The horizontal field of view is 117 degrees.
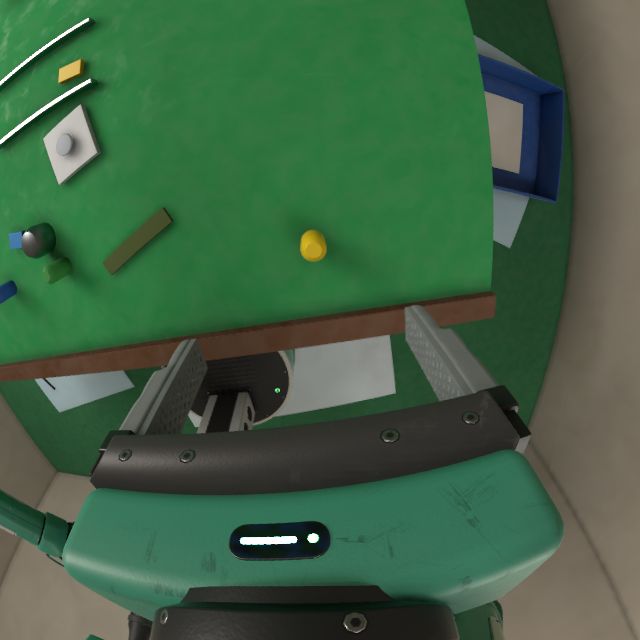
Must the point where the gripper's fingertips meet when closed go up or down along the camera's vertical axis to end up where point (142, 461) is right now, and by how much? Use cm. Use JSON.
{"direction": "down", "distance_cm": 2.7}

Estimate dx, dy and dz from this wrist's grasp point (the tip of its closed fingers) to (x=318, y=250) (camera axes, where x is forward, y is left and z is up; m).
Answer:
(0.298, -0.008, 0.114)

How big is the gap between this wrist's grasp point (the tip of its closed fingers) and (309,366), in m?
1.407

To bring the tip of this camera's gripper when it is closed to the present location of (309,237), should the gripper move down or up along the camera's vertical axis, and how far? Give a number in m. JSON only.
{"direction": "up", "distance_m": 0.134}

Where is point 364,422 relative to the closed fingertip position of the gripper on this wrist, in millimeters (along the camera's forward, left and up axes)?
(-90, -21, -15)

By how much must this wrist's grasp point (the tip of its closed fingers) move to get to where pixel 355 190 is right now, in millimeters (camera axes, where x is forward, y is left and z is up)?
(323, -68, 224)

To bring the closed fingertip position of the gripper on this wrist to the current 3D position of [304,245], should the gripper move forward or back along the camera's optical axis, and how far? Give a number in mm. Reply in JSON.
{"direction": "forward", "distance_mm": 299}

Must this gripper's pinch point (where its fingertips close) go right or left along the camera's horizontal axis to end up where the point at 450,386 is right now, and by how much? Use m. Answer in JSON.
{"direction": "right", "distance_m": 0.057}

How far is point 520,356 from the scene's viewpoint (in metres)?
1.614

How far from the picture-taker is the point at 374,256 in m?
0.539

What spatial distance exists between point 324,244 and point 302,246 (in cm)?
3.3

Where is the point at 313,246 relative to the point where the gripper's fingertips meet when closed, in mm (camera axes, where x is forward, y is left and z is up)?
(295, 0, 120)

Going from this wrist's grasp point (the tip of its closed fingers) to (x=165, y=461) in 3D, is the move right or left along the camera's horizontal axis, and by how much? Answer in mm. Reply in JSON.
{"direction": "left", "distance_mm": 30}

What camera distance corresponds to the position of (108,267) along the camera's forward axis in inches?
20.11

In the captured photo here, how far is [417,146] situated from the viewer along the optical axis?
0.454 meters

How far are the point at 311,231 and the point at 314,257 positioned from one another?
62 millimetres

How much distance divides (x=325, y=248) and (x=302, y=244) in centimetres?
3.5

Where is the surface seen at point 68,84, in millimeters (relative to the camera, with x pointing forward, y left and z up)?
(342, 486, 455)

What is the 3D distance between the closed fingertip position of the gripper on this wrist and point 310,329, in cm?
40.5

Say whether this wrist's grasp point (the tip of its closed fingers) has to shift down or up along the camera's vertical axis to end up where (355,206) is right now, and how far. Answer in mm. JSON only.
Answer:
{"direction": "up", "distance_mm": 200}
